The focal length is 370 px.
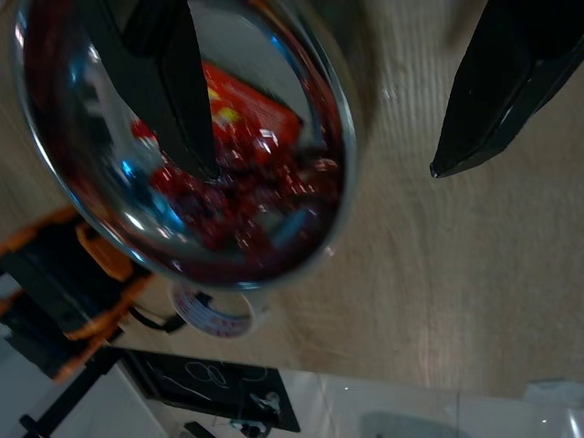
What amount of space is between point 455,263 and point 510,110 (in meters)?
0.207

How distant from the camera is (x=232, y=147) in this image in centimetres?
22.0

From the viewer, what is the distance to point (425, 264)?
26.6 cm

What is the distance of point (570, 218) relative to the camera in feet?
0.688

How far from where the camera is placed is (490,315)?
273mm

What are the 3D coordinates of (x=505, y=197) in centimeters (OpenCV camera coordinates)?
(12.6, -1.0, 21.7)

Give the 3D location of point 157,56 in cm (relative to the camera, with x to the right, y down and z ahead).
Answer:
(-2.3, -2.7, 6.2)

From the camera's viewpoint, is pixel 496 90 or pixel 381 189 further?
pixel 381 189

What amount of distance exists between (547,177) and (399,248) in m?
0.100

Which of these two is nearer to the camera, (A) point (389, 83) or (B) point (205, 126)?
(B) point (205, 126)

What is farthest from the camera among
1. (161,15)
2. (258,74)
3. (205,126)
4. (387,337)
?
(387,337)

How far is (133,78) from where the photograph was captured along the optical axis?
0.063 meters

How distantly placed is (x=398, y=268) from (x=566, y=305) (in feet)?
0.359

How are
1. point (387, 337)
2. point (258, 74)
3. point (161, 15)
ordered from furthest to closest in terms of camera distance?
point (387, 337)
point (258, 74)
point (161, 15)

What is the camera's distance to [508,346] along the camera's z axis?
0.927ft

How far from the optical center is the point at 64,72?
204 mm

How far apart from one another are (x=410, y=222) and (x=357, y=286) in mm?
82

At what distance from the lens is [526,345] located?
0.275 meters

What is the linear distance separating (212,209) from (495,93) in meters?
0.193

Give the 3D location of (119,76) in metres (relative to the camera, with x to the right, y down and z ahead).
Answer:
(-0.030, -0.024, 0.063)

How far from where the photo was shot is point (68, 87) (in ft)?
0.694

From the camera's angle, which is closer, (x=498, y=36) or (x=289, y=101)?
(x=498, y=36)

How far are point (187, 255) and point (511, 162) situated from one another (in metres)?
0.208
